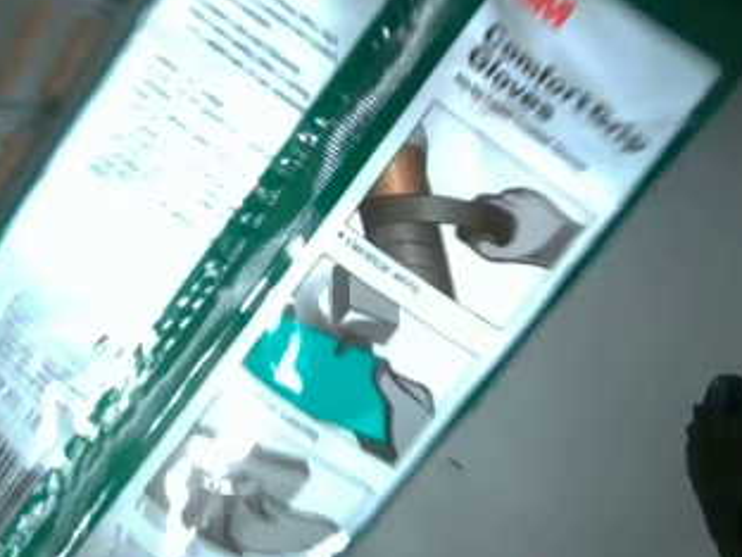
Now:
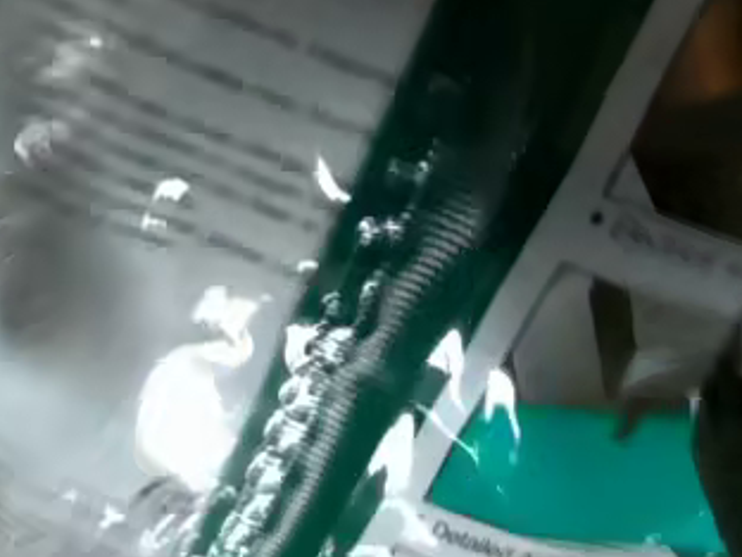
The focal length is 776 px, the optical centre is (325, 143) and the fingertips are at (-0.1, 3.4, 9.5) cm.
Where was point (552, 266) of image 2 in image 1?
[319, 254]
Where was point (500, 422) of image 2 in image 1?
[284, 329]
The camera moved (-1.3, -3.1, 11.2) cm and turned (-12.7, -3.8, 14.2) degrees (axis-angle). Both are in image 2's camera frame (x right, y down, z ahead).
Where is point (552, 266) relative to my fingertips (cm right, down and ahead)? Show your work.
In image 1: (319, 254)
Lens distortion: small
Without the rotation = (319, 254) rotated by (12.7, 3.8, -14.2) degrees = (376, 75)
Shift in y = 75 - 266 = -191 px
Pixels from centre = 75 - 143 = -68 px
Depth = (focal length × move down - pixels from centre × move ahead) / shift = (776 × (-3.1) - (-68) × 11.2) / (-191) = (-2405.6 - (-761.6)) / (-191) = -1644 / (-191) = 8.6 cm
Right of the camera = (x - centre x) × depth / focal length = (552 - 325) × 8.6 / 776 = 2.5 cm
Down from the camera = (y - centre y) × depth / focal length = (266 - 143) × 8.6 / 776 = 1.4 cm
Offset = (right, down, depth) - fingertips = (2.5, 1.4, 8.6) - (-0.1, 3.4, 9.5) = (2.6, -2.0, -0.9) cm
Between the fingers? no
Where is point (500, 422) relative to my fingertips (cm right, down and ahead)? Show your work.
In image 1: (284, 329)
Lens distortion: small
Without the rotation = (284, 329) rotated by (12.7, 3.8, -14.2) degrees = (360, 153)
Shift in y = 153 - 422 = -269 px
Pixels from centre = 153 - 143 = 10 px
Depth = (focal length × move down - pixels from centre × move ahead) / shift = (776 × (-3.1) - 10 × 11.2) / (-269) = (-2405.6 - 112) / (-269) = -2517.6 / (-269) = 9.4 cm
Right of the camera = (x - centre x) × depth / focal length = (500 - 325) × 9.4 / 776 = 2.1 cm
Down from the camera = (y - centre y) × depth / focal length = (422 - 143) × 9.4 / 776 = 3.4 cm
Offset = (right, down, depth) - fingertips = (2.1, 3.4, 9.4) - (-0.1, 3.4, 9.5) = (2.2, 0.0, -0.1) cm
Between the fingers? maybe
